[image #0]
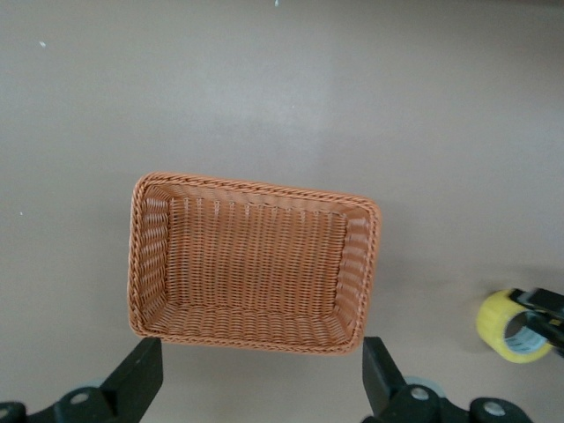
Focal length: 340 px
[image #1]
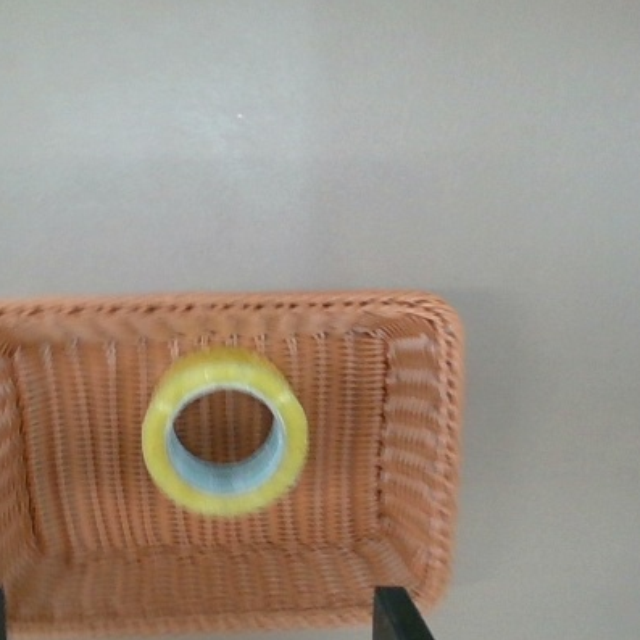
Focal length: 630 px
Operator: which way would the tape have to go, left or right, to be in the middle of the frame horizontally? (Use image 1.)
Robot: right
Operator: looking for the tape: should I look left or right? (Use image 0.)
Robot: right
